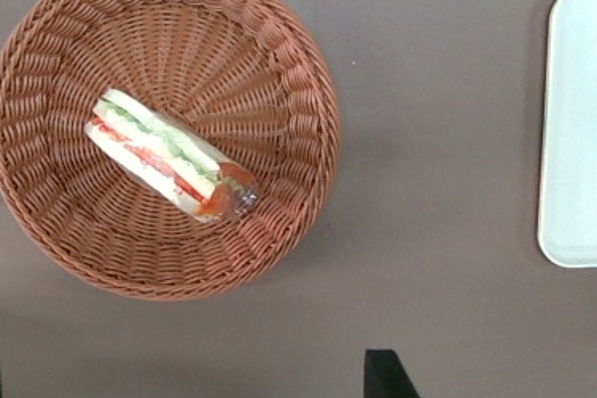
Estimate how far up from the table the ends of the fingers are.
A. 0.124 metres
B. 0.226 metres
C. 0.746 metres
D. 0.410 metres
D. 0.410 metres
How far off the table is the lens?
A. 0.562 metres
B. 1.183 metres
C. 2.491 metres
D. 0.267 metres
A. 0.562 metres
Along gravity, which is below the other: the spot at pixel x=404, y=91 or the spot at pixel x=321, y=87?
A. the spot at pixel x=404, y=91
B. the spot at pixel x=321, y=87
A. the spot at pixel x=404, y=91
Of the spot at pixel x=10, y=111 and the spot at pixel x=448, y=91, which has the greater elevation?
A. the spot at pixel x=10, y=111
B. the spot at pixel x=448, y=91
A. the spot at pixel x=10, y=111
